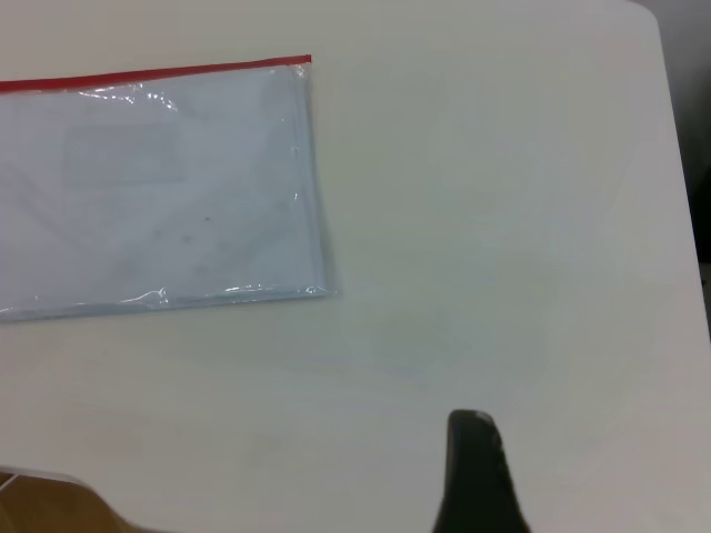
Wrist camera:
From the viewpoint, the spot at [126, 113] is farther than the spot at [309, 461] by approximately 4.9 in.
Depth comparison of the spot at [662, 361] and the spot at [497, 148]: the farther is the spot at [497, 148].
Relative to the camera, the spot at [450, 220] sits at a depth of 20.8 in.
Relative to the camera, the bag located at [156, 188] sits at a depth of 20.6 in.
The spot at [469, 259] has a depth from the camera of 20.2 in.
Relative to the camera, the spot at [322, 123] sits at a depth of 22.3 in.
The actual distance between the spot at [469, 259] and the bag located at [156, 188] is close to 9.7 in.
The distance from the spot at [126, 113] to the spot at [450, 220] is 10.9 in.
